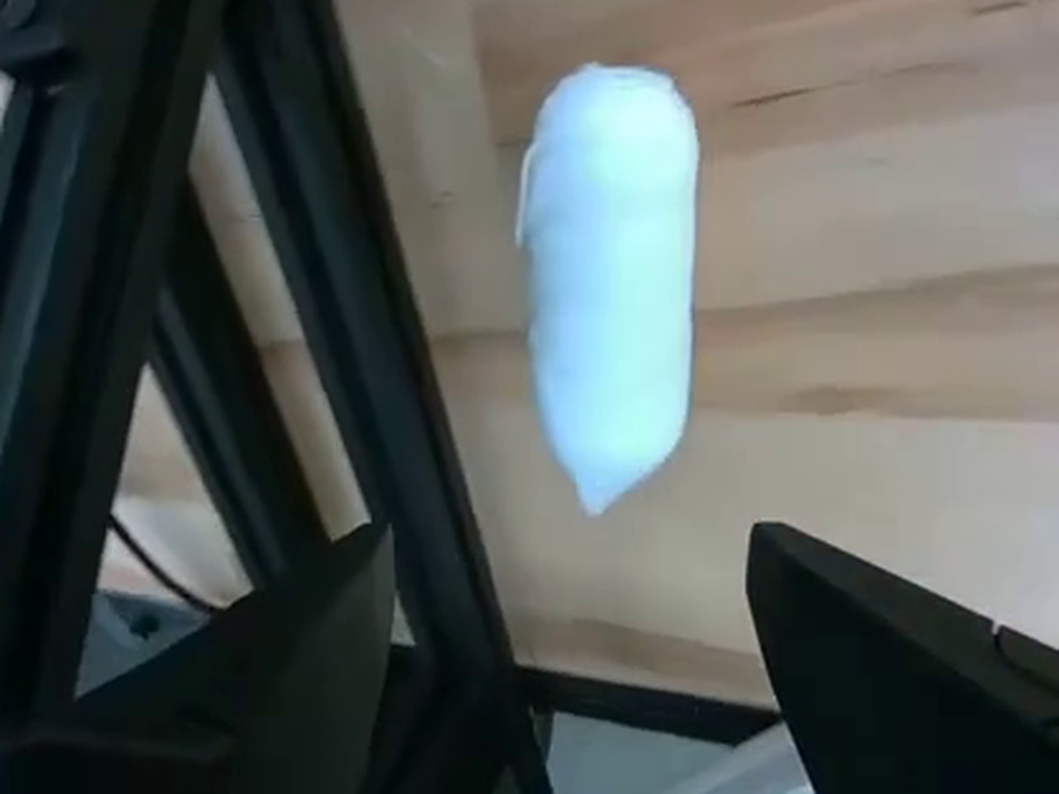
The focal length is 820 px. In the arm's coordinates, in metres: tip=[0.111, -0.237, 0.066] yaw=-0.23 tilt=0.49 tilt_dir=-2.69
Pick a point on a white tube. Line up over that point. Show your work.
White tube: at (607, 281)
Where the gripper would land: (670, 349)
Error right in the picture ≈ -0.011 m
Error up in the picture ≈ 0.014 m
Picture right, in the arm's axes = (cos(yaw), sin(yaw)) = (cos(-0.23), sin(-0.23)) = (0.974, -0.228)
Picture up, in the arm's axes = (-sin(yaw), cos(yaw)) = (0.228, 0.974)
Move = error right × picture right + error up × picture up = -0.011 × (0.974, -0.228) + 0.014 × (0.228, 0.974) = (-0.008, 0.016) m
Goal = tip + move = (0.111, -0.237) + (-0.008, 0.016) = (0.103, -0.221) m
Distance to move = √((-0.008)² + 0.016²) = 0.018 m
Lined up to begin with (within 0.02 m)? 0.018 < 0.02, so yes
